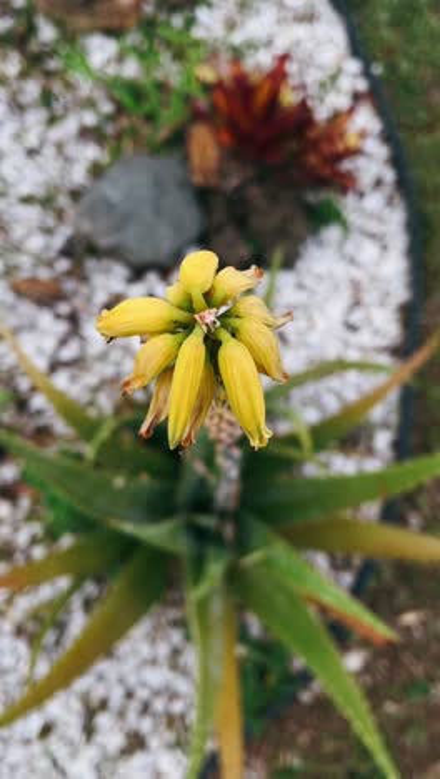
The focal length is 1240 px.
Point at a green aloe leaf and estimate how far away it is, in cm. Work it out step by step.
Position in the image: (314, 586)
Endpoints: (252, 538), (395, 640)
Size in the image = sqrt((395 - 252)^2 + (640 - 538)^2) = 176 px
Real size ≈ 19.8 cm
Depth = focal length * real size / size in the image = 1240 * 19.8 / 176 = 139.5 cm
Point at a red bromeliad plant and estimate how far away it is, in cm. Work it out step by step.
Position in the image: (272, 125)
Endpoints: (202, 77), (347, 158)
Size in the image = sqrt((347 - 202)^2 + (158 - 77)^2) = 166 px
Real size ≈ 24.8 cm
Depth = focal length * real size / size in the image = 1240 * 24.8 / 166 = 185.3 cm
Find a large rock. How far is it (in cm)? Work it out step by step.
Position in the image: (142, 212)
Endpoints: (75, 225), (195, 200)
Size in the image = sqrt((195 - 75)^2 + (225 - 200)^2) = 123 px
Real size ≈ 19.3 cm
Depth = focal length * real size / size in the image = 1240 * 19.3 / 123 = 194.6 cm
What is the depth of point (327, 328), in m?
2.04
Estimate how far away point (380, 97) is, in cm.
216.9
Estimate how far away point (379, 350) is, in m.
2.04
